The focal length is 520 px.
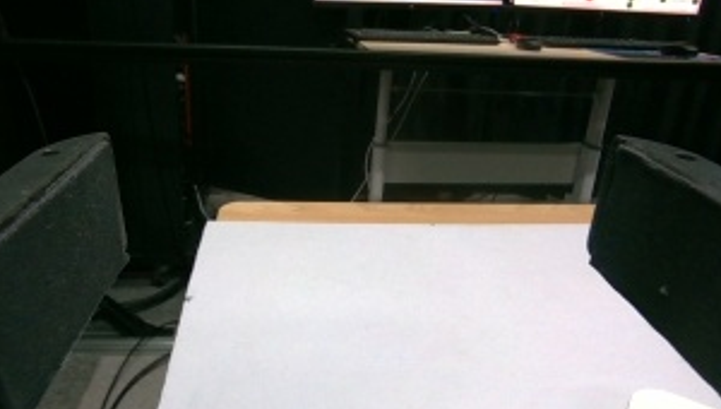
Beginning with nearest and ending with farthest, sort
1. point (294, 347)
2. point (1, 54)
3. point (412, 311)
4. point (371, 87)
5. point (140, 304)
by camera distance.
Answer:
point (294, 347) < point (412, 311) < point (1, 54) < point (140, 304) < point (371, 87)

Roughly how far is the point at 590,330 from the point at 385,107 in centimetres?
151.4

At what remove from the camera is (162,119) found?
57.21 inches

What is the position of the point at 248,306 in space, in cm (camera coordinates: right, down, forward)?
(-7.4, 6.7, 34.3)

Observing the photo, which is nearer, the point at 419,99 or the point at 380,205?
the point at 380,205

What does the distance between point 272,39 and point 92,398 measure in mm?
1318

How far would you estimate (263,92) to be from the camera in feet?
6.667

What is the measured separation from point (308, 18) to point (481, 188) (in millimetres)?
947

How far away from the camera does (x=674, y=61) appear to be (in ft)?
4.373

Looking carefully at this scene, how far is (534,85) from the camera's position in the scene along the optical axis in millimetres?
2259

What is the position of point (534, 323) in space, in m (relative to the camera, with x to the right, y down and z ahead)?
(0.112, 0.077, 0.352)

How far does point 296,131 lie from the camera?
2075mm

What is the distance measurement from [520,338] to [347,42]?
1.362 meters

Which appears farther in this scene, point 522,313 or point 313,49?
point 313,49

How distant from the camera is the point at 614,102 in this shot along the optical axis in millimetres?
2419

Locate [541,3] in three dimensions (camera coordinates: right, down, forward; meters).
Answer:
(0.594, -0.662, 1.738)

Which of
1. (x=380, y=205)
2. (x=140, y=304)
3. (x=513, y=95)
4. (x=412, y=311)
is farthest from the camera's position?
(x=513, y=95)

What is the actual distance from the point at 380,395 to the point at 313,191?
1.893 metres

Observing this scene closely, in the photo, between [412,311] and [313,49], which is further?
[313,49]

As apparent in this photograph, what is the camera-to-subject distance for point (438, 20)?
1.852 metres

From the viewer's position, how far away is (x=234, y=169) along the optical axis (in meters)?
2.160

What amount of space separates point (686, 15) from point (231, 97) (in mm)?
1663

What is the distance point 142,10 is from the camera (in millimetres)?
1335
